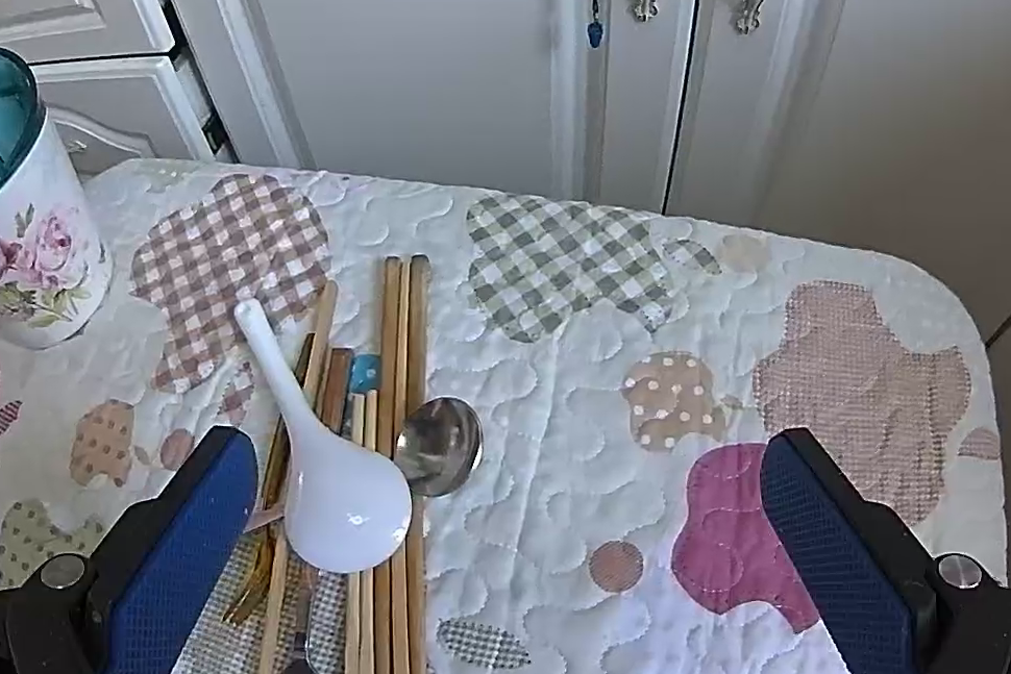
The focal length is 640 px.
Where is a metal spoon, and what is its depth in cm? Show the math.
Position in the image: (438, 442)
Endpoints: (438, 398), (438, 496)
Size in the image = 496 − 398 = 98 px
Physical size ≈ 3.9 cm
Depth = focal length × physical size ÷ size in the image = 640 × 3.9 ÷ 98 = 25.5 cm
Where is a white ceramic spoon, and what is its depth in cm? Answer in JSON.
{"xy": [345, 494], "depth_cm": 23.7}
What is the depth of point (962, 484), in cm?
22.9
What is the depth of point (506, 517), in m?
0.249
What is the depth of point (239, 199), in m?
0.366
